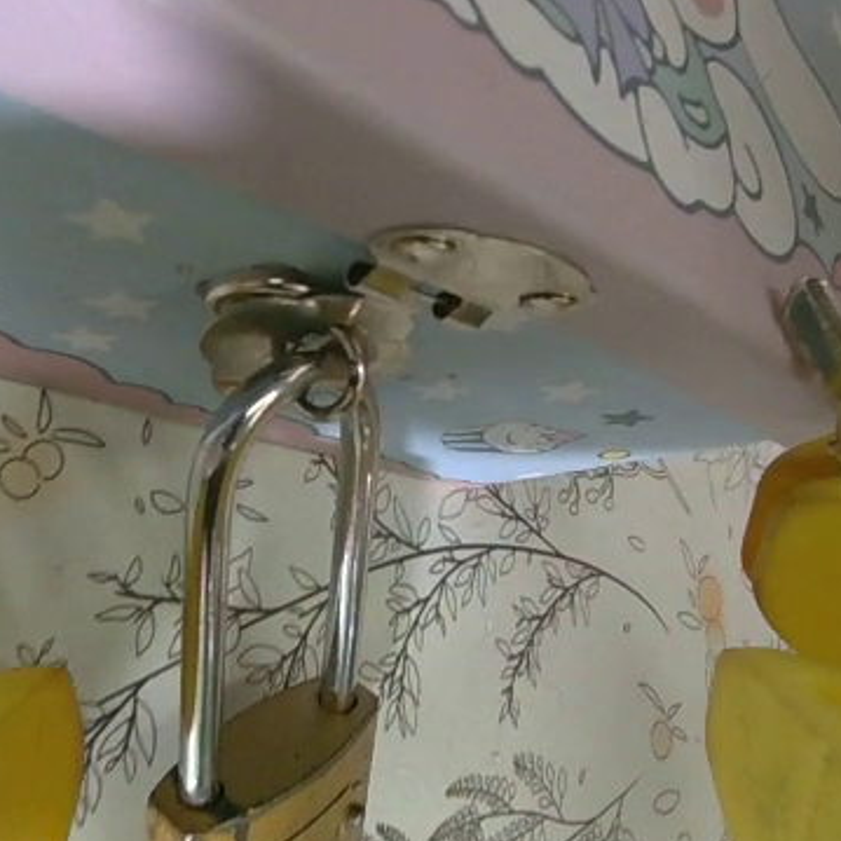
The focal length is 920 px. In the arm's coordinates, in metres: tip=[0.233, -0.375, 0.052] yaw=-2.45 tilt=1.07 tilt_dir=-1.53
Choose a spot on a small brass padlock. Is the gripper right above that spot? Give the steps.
Small brass padlock: at (261, 818)
Where the gripper would land: (265, 701)
Error right in the picture ≈ -0.005 m
Error up in the picture ≈ -0.011 m
Picture right, in the arm's axes = (cos(yaw), sin(yaw)) = (cos(-2.45), sin(-2.45)) = (-0.770, -0.638)
Picture up, in the arm's axes = (-sin(yaw), cos(yaw)) = (0.638, -0.770)
Move = error right × picture right + error up × picture up = -0.005 × (-0.770, -0.638) + (-0.011) × (0.638, -0.770) = (-0.003, 0.012) m
New position = tip + move = (0.233, -0.375) + (-0.003, 0.012) = (0.230, -0.363) m
Length of the move = √((-0.003)² + 0.012²) = 0.012 m
Lined up (within 0.02 m)? 0.012 < 0.02, so yes
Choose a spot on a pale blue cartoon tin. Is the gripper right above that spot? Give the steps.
Pale blue cartoon tin: at (87, 158)
Where the gripper would land: (265, 701)
Error right in the picture ≈ -0.047 m
Error up in the picture ≈ 0.037 m
Picture right, in the arm's axes = (cos(yaw), sin(yaw)) = (cos(-2.45), sin(-2.45)) = (-0.770, -0.638)
Picture up, in the arm's axes = (-sin(yaw), cos(yaw)) = (0.638, -0.770)
Move = error right × picture right + error up × picture up = -0.047 × (-0.770, -0.638) + 0.037 × (0.638, -0.770) = (0.060, 0.001) m
New position = tip + move = (0.233, -0.375) + (0.060, 0.001) = (0.293, -0.374) m
Length of the move = √(0.060² + 0.001²) = 0.060 m
Lined up (within 0.02 m)? 0.060 ≥ 0.02, so no
